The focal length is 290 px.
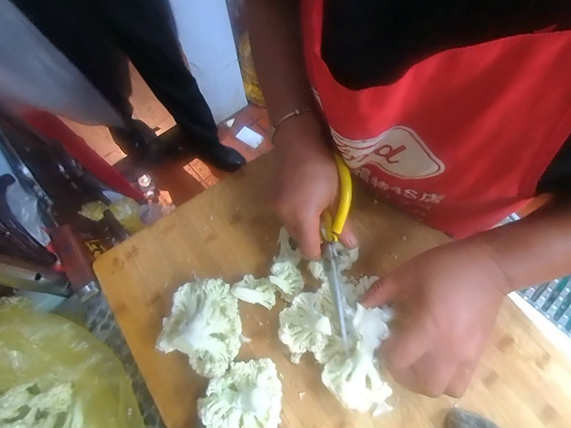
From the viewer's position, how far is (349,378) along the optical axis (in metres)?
0.27

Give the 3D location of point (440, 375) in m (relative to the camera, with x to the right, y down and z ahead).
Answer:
(0.130, 0.135, 0.238)

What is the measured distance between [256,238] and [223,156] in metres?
1.07

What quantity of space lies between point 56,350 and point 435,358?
0.33 m

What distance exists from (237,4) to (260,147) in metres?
0.58

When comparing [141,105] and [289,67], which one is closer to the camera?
[289,67]

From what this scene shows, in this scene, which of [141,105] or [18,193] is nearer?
[18,193]

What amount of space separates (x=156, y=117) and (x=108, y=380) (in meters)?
1.36

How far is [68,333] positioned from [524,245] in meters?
0.44

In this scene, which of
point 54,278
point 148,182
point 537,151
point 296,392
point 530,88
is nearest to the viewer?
point 530,88

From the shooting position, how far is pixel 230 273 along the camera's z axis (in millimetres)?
360

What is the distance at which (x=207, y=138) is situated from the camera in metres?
1.37

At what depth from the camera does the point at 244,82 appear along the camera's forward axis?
1.37 metres

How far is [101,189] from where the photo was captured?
36.43 inches

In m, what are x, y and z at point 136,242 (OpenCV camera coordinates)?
(-0.201, 0.038, 0.386)

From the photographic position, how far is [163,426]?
315mm

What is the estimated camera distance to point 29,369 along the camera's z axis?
0.791ft

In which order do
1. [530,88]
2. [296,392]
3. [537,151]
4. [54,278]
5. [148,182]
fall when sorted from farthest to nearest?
[148,182], [54,278], [296,392], [537,151], [530,88]

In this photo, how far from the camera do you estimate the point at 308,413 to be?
307 millimetres

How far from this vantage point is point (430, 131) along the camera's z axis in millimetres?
213

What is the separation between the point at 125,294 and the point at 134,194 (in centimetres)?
106.5

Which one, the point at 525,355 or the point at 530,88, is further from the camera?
the point at 525,355

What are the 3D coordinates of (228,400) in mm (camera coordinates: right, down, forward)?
(-53, 173, 265)
